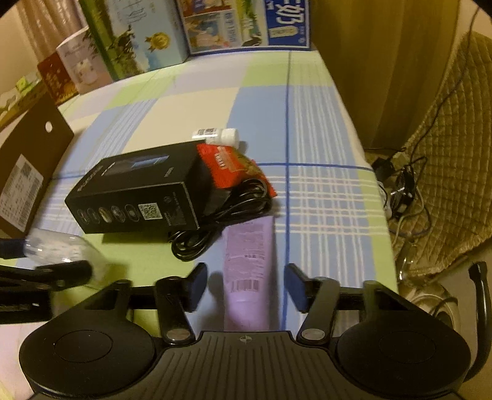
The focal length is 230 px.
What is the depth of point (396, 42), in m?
0.389
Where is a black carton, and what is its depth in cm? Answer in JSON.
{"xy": [157, 188], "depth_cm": 15.3}
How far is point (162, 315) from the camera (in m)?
0.067
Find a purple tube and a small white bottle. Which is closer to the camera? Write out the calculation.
Purple tube: at (248, 241), depth: about 17.4 cm
Small white bottle: at (228, 136), depth: about 22.7 cm
Compare the depths: 17.4 < 22.7
Closer: purple tube
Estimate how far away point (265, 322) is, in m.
0.134
